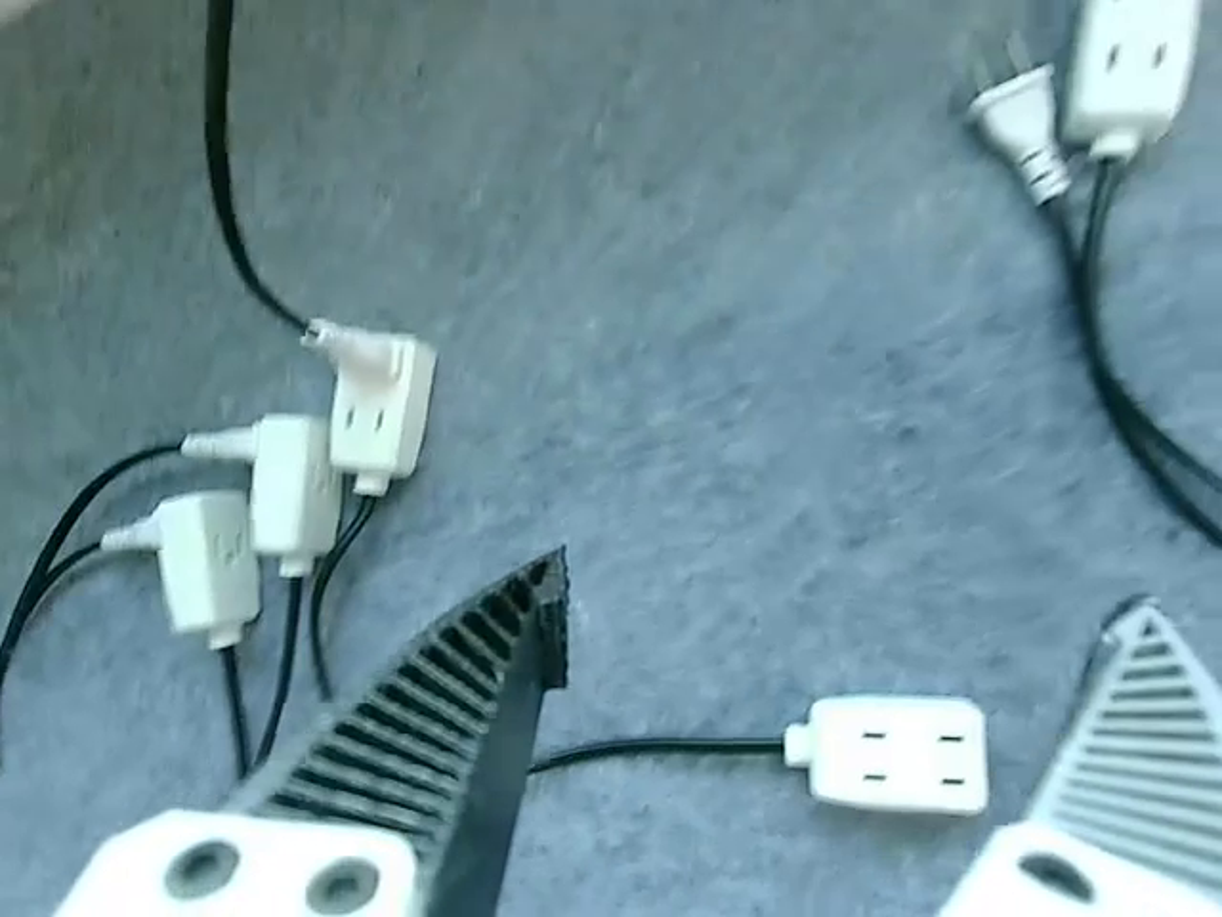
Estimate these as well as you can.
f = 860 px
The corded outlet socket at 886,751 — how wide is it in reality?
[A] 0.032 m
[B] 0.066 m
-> [A]
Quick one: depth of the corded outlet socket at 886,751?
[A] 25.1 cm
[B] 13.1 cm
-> [A]
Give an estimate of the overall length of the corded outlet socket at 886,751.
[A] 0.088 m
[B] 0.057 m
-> [B]
